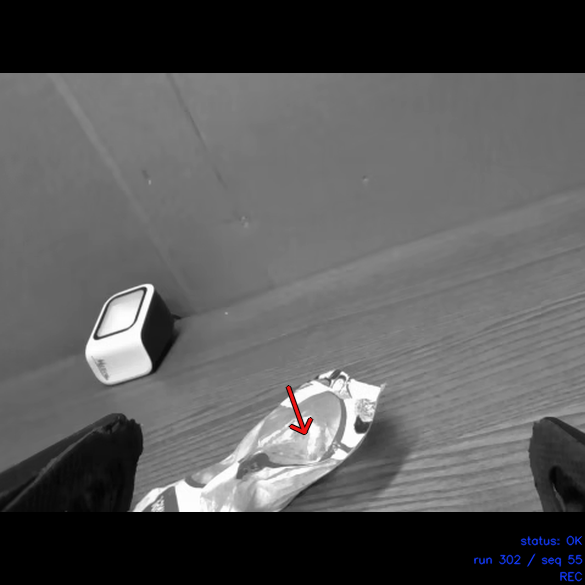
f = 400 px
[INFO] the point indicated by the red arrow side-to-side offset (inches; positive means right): -1.1
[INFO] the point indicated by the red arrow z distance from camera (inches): 10.8
